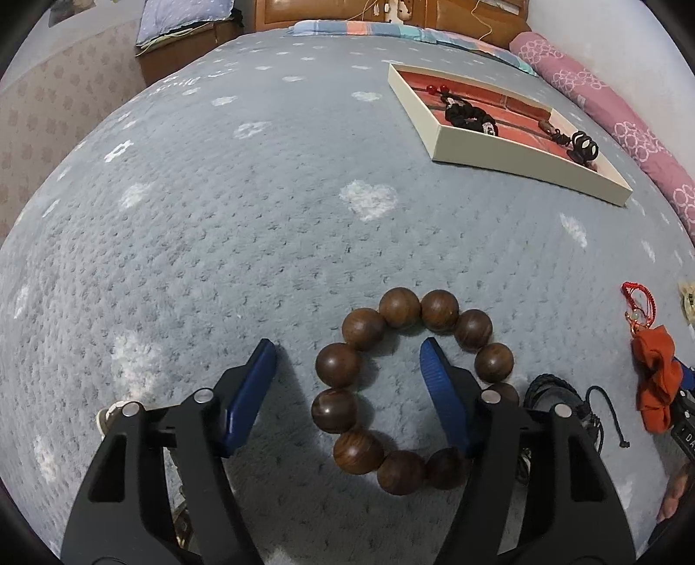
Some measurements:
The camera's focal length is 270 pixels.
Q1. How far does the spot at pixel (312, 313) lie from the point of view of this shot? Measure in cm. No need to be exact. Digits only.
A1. 13

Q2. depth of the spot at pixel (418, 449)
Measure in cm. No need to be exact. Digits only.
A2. 10

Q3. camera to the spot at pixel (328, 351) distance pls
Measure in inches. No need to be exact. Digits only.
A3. 4

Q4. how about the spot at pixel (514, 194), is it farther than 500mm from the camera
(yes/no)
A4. No.

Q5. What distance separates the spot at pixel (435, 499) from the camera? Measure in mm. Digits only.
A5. 81

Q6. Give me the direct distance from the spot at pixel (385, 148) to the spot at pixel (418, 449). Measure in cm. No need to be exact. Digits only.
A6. 22

